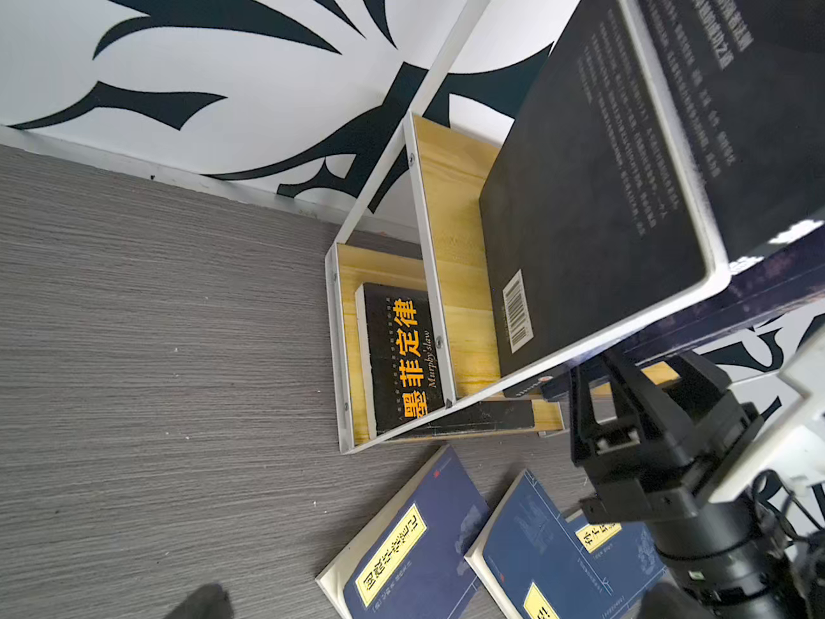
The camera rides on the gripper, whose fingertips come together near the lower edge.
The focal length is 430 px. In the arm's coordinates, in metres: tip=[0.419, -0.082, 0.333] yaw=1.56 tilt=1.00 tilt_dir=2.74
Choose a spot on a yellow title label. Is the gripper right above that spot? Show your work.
Yellow title label: pixel (410, 528)
Spot straight below the gripper: (224, 587)
Gap right in the picture ≈ 0.160 m
Gap up in the picture ≈ 0.048 m
Picture right, in the arm's axes = (cos(yaw), sin(yaw)) = (cos(1.56), sin(1.56)) = (0.011, 1.000)
Picture up, in the arm's axes = (-sin(yaw), cos(yaw)) = (-1.000, 0.011)
Move = gap right × picture right + gap up × picture up = 0.160 × (0.011, 1.000) + 0.048 × (-1.000, 0.011) = (-0.046, 0.161) m
Goal = tip + move = (0.419, -0.082) + (-0.046, 0.161) = (0.373, 0.079) m
Distance to move = √((-0.046)² + 0.161²) = 0.167 m
Lined up (within 0.02 m)? 0.167 ≥ 0.02, so no
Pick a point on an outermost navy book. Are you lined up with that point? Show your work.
Outermost navy book: pixel (401, 583)
Spot straight below the gripper: (224, 587)
Gap right in the picture ≈ 0.154 m
Gap up in the picture ≈ 0.001 m
Picture right, in the arm's axes = (cos(yaw), sin(yaw)) = (cos(1.56), sin(1.56)) = (0.011, 1.000)
Picture up, in the arm's axes = (-sin(yaw), cos(yaw)) = (-1.000, 0.011)
Move = gap right × picture right + gap up × picture up = 0.154 × (0.011, 1.000) + 0.001 × (-1.000, 0.011) = (0.001, 0.154) m
Goal = tip + move = (0.419, -0.082) + (0.001, 0.154) = (0.420, 0.072) m
Distance to move = √(0.001² + 0.154²) = 0.154 m
Lined up (within 0.02 m)? 0.154 ≥ 0.02, so no
